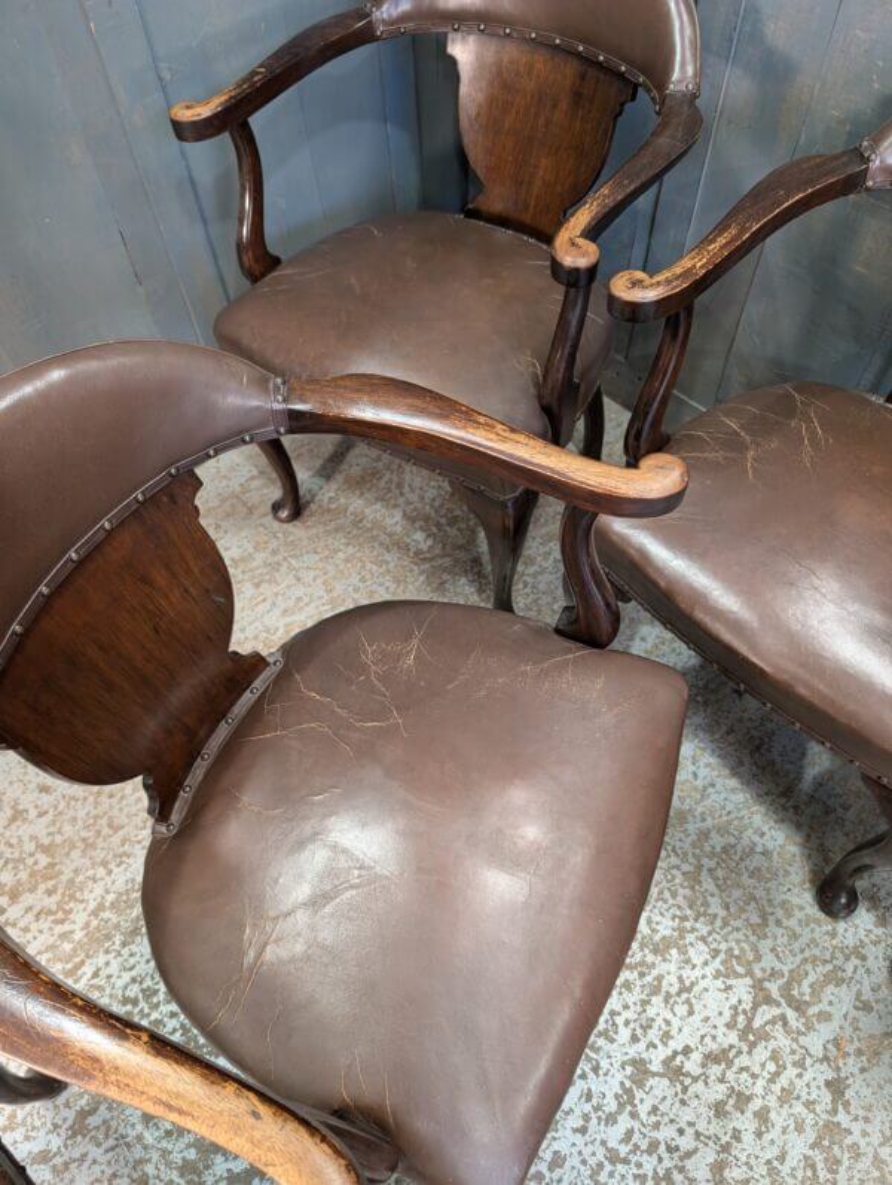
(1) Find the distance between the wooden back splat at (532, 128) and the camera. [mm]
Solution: 1371
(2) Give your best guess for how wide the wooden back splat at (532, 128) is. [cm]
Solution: 26.7
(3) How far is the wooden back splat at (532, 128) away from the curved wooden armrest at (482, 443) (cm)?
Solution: 69.0
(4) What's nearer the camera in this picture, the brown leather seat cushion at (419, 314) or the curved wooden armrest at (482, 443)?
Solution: curved wooden armrest
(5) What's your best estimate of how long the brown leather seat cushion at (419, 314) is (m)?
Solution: 0.497
